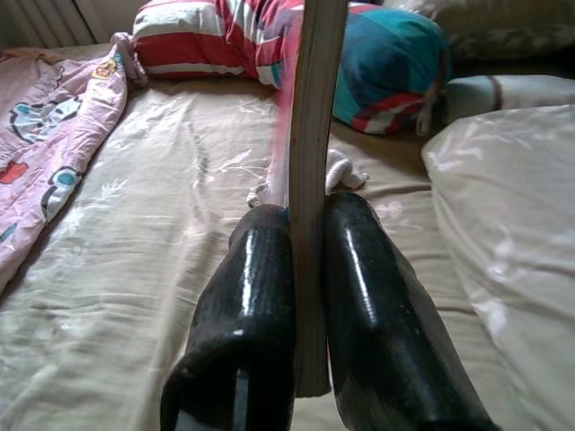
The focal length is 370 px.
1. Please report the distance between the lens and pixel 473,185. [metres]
0.459 m
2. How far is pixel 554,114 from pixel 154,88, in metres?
0.916 m
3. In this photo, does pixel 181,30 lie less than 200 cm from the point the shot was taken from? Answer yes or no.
Yes
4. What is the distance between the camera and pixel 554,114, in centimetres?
49.1 cm
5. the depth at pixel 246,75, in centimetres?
91.9 cm
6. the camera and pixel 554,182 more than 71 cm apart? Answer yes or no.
No
